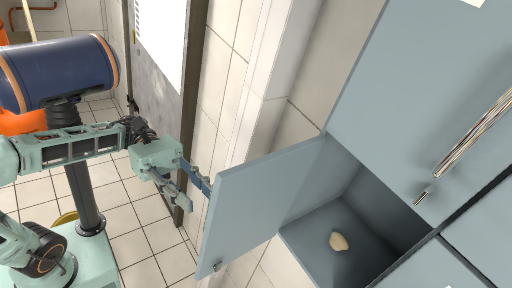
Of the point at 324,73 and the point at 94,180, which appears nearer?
the point at 324,73

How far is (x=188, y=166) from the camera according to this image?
57.5 cm

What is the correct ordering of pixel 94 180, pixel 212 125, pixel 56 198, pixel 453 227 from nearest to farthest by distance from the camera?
pixel 453 227 → pixel 212 125 → pixel 56 198 → pixel 94 180

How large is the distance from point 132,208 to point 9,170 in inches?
70.34

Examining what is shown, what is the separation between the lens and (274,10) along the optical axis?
69.0 cm

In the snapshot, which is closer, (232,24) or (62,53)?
(62,53)

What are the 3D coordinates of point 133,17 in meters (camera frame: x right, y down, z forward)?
(-0.755, -0.779, 1.786)

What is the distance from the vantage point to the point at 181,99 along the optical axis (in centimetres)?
147.8

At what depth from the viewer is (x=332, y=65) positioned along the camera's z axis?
715 millimetres

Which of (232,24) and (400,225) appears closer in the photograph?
(400,225)

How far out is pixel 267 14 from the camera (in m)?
0.713

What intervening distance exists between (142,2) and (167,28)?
348 millimetres

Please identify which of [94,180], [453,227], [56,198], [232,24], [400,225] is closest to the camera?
[453,227]

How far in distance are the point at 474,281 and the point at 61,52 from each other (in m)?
0.694

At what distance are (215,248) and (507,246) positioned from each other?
0.372m

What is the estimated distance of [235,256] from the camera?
56.2 cm

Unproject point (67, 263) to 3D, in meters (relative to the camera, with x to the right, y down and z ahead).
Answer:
(-0.506, 0.321, 0.779)

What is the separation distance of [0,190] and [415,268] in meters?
2.558

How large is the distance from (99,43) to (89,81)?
0.254ft

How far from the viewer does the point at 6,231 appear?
56.0cm

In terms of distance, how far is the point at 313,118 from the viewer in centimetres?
81.0

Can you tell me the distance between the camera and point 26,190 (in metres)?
2.043

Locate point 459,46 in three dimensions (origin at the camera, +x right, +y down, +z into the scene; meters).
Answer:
(0.198, -0.095, 0.282)
